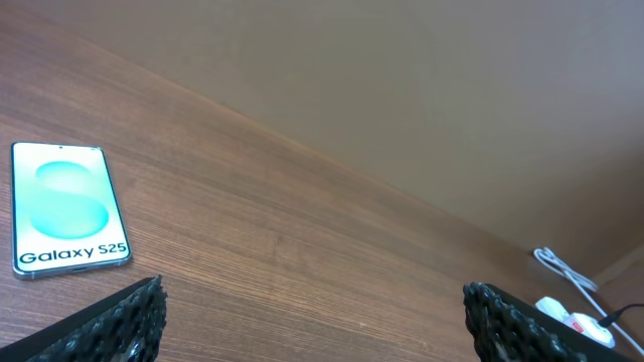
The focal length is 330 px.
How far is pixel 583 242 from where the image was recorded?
0.835m

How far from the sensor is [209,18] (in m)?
0.509

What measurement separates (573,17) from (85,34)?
2.623 ft

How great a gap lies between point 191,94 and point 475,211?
25.66 inches

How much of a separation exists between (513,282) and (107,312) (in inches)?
28.78

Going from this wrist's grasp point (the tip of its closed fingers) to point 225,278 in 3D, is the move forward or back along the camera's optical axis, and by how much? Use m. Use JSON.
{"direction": "forward", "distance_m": 0.206}

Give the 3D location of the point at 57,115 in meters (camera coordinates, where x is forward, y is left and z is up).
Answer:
(0.352, 0.289, 0.073)

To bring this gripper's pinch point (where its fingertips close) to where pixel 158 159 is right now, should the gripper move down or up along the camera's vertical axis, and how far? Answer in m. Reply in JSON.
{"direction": "up", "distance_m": 0.060}

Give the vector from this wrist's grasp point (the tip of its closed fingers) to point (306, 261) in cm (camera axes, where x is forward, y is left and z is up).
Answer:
(27.9, 1.8, -5.8)

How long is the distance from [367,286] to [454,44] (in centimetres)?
43.0

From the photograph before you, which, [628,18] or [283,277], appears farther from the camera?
[628,18]

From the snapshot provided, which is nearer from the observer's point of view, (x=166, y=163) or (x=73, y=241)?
(x=73, y=241)

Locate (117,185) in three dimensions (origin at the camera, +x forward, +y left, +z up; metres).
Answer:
(0.320, 0.203, -0.003)

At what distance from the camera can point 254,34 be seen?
1.723ft

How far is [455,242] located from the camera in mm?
641

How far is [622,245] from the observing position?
0.848 meters

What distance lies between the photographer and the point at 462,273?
55.5cm

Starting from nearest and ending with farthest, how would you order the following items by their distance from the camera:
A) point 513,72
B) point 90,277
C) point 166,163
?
point 90,277 < point 166,163 < point 513,72

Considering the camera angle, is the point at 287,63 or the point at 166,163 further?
the point at 287,63

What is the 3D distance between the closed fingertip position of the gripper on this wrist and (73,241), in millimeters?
244

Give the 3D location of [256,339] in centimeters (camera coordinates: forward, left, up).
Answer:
(26.9, 5.5, -13.0)

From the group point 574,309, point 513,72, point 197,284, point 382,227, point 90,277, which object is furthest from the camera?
point 574,309

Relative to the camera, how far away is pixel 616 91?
62.0 centimetres

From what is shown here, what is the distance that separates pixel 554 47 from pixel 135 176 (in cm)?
68.8

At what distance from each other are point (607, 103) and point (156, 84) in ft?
2.728

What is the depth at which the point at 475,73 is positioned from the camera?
58.4 cm

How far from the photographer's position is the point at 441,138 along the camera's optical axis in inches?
25.53
